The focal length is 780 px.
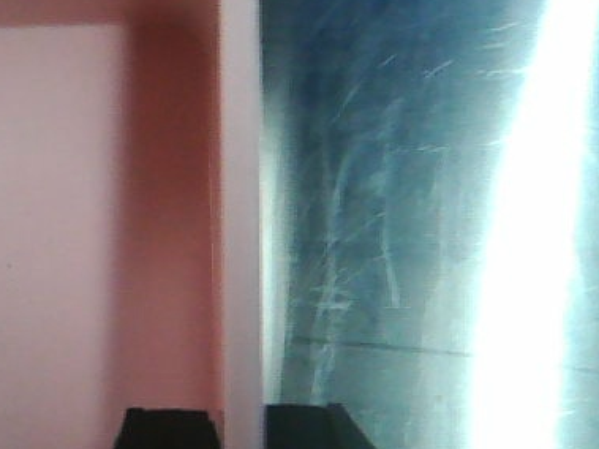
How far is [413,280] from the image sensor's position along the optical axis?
0.211 m

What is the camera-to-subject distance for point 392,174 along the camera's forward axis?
0.709 ft

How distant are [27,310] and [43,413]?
0.024 m

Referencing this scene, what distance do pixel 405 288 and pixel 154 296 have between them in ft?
0.221

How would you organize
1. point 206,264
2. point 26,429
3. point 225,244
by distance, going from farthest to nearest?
point 206,264
point 26,429
point 225,244

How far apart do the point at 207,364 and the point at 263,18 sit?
0.100 metres

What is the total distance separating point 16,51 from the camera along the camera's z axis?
19.5 centimetres

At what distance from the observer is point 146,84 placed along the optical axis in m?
0.200

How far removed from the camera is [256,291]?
0.319 ft

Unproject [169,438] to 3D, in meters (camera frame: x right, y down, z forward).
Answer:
(-0.016, 0.026, 0.094)

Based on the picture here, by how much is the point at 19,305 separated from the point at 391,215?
0.325ft

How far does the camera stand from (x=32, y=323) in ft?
0.579

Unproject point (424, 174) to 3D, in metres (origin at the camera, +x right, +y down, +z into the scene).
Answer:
(0.033, -0.013, 0.216)

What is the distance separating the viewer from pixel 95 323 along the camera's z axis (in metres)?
0.179

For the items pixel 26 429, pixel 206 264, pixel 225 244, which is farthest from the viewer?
pixel 206 264

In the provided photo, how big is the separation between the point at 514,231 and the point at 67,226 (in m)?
0.116

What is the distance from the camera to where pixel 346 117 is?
0.719 ft

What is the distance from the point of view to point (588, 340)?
20.8 centimetres

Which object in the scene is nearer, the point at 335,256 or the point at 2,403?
the point at 2,403

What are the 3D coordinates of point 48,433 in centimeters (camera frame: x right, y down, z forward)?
(-5.7, 4.8, 17.3)

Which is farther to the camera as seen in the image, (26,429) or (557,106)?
(557,106)

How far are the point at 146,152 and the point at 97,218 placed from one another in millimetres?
22

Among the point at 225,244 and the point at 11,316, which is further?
the point at 11,316
